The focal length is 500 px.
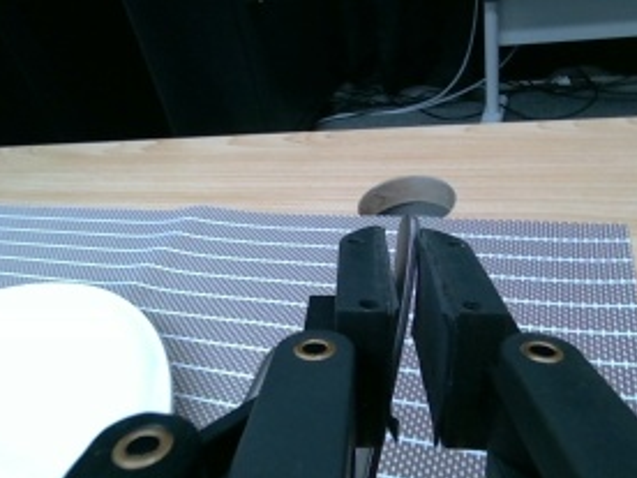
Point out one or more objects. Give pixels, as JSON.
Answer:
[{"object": "spoon", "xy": [400, 264]}]

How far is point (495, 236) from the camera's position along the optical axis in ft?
0.711

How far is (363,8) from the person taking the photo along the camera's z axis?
70.08 inches

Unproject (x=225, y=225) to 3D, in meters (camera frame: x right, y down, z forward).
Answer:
(-0.050, -0.007, 0.278)

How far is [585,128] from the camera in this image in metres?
0.272

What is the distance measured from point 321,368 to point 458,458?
0.331 ft

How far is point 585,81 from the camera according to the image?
1659mm

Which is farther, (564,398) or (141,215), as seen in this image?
(141,215)

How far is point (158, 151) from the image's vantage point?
0.384m

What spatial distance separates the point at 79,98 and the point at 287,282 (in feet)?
4.523

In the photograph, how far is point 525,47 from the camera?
1.714 m

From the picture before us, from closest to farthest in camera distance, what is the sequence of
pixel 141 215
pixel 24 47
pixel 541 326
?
1. pixel 541 326
2. pixel 141 215
3. pixel 24 47

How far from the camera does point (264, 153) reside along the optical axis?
0.338 m

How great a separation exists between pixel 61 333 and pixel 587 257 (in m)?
0.220

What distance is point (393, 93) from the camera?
1.913m

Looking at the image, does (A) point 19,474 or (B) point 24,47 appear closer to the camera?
(A) point 19,474

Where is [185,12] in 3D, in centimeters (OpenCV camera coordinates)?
(-33.5, -57.6, 129.9)
